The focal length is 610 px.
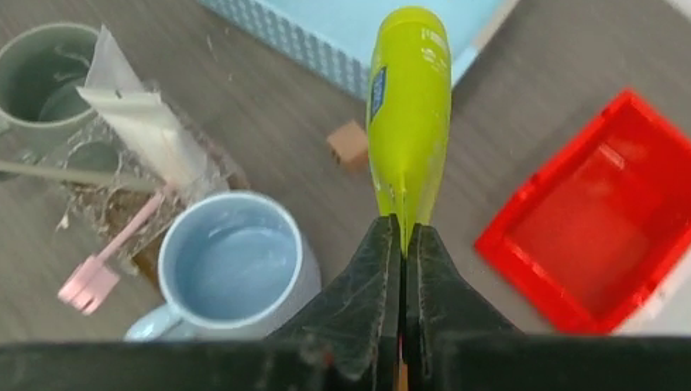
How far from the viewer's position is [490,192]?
0.535 meters

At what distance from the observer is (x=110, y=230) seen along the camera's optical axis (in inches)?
16.76

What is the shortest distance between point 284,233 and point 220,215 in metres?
0.051

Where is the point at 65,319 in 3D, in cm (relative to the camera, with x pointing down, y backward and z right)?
(9.6, -50.7, -21.6)

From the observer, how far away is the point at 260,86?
1.916 ft

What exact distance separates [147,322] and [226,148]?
202 millimetres

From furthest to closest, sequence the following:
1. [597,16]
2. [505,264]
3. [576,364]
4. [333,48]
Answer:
1. [597,16]
2. [333,48]
3. [505,264]
4. [576,364]

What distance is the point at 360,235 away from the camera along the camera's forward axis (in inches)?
20.61

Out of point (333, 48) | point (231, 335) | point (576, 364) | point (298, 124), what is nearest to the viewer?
point (576, 364)

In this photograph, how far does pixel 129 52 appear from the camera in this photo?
0.602 metres

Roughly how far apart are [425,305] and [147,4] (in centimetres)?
60.8

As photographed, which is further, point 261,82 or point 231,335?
point 261,82

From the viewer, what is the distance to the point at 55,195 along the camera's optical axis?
54.9 cm

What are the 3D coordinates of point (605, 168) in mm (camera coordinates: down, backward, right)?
(-24, -531, 237)

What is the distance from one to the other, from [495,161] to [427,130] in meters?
0.400

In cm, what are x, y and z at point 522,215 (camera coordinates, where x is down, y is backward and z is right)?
(1.6, -49.8, 14.8)

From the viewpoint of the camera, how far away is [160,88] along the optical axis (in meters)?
0.586

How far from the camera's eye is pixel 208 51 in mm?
600

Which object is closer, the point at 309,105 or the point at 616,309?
the point at 616,309

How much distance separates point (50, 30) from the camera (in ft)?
1.567

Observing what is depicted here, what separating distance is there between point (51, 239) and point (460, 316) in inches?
20.31

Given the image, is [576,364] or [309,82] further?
[309,82]

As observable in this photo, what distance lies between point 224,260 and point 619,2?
0.481 metres
